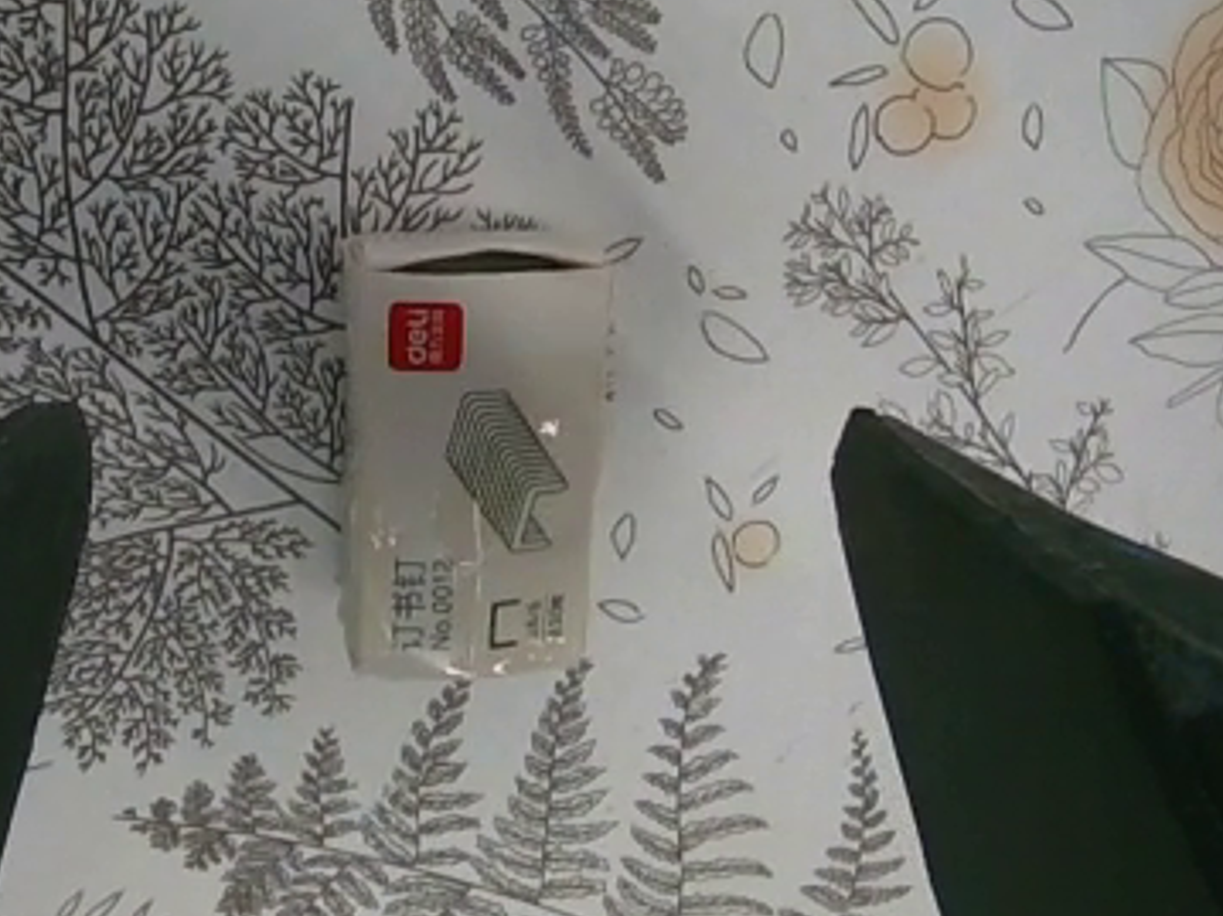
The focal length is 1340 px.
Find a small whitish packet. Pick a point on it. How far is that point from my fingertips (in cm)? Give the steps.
Where the fingertips would meet: pixel (461, 446), depth ≈ 14.9 cm
Small whitish packet: pixel (475, 325), depth ≈ 15.5 cm
Forward = object depth - fingertip depth = 15.5 - 14.9 = 0.6 cm
Right of the fingertips ≈ 0.1 cm
Down from the fingertips ≈ -1.3 cm
Total distance = sqrt(forward^2 + right^2 + down^2) = sqrt(0.6^2 + 0.1^2 + (-1.3)^2) = 1.4 cm
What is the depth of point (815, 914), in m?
0.215
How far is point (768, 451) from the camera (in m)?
0.186
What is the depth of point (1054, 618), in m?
0.094
